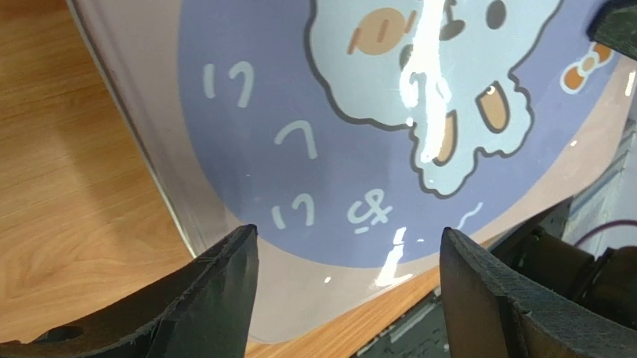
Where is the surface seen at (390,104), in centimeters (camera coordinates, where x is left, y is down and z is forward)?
(-2.3, -2.3, 15.8)

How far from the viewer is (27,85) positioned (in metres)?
0.158

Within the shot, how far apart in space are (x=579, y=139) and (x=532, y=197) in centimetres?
3.1

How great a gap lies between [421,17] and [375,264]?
93mm

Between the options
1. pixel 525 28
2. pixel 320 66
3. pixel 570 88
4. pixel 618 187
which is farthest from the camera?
pixel 618 187

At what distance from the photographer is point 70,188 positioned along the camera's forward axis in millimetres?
179

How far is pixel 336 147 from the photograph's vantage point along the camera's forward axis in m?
0.159

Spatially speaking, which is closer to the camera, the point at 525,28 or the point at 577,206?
the point at 525,28

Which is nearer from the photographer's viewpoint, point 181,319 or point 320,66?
point 181,319

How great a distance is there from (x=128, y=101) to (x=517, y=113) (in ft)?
0.434

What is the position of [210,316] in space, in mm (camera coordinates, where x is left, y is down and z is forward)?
(21, 27, 99)

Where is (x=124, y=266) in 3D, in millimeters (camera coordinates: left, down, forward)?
(76, 35, 205)

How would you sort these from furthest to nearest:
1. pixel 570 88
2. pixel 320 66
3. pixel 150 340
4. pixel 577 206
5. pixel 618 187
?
pixel 618 187 > pixel 577 206 > pixel 570 88 > pixel 320 66 > pixel 150 340

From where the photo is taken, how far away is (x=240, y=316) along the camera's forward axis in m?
0.126

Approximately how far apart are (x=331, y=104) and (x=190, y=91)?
0.135ft

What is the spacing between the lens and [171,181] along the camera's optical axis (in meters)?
0.145

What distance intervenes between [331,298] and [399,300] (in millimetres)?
197

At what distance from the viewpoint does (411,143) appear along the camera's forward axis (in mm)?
170

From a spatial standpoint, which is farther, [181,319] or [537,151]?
[537,151]

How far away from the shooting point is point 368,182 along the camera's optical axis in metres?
0.171

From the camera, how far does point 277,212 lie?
0.534ft

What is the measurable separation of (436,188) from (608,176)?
0.588m

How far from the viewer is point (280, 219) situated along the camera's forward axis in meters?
0.164
